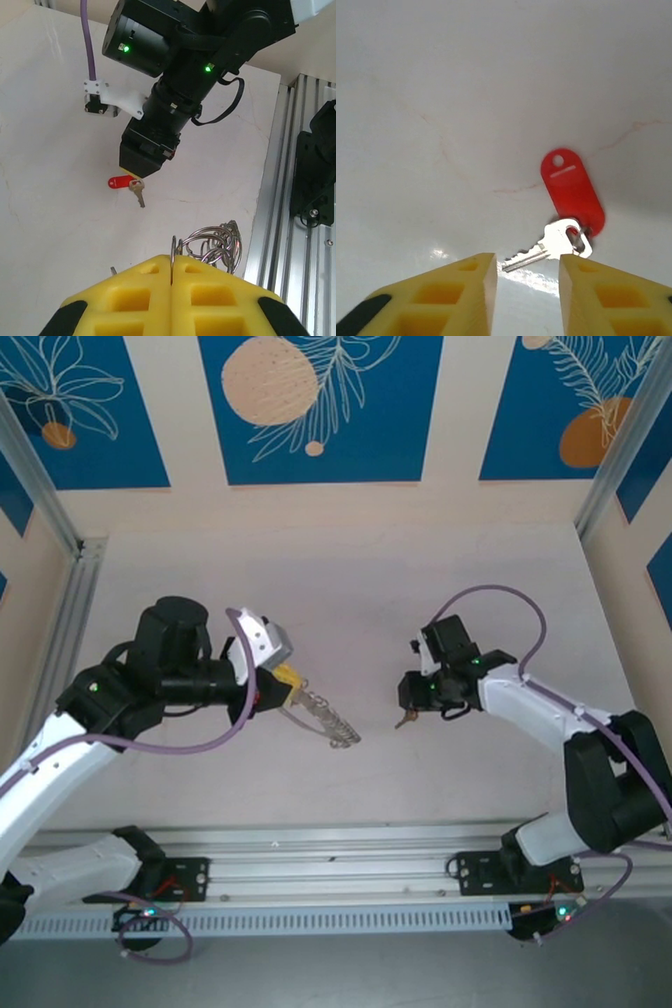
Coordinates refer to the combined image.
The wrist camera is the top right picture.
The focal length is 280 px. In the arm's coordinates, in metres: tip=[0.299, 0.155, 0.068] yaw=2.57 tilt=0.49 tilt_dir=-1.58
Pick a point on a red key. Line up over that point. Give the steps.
Red key: pixel (574, 192)
Spot straight below the gripper: (554, 226)
Gap right in the image ≈ 0.010 m
Gap up in the image ≈ 0.018 m
Image right, in the arm's axes = (cos(yaw), sin(yaw)) = (cos(2.57), sin(2.57)) = (-0.841, 0.541)
Image up, in the arm's axes = (-sin(yaw), cos(yaw)) = (-0.541, -0.841)
Move = gap right * image right + gap up * image up = 0.010 * (-0.841, 0.541) + 0.018 * (-0.541, -0.841) = (-0.018, -0.010) m
New position = tip + move = (0.299, 0.155) + (-0.018, -0.010) = (0.281, 0.145) m
Distance to move = sqrt((-0.018)^2 + (-0.010)^2) = 0.021 m
Lined up before moving (within 0.02 m)? 0.021 >= 0.02, so no
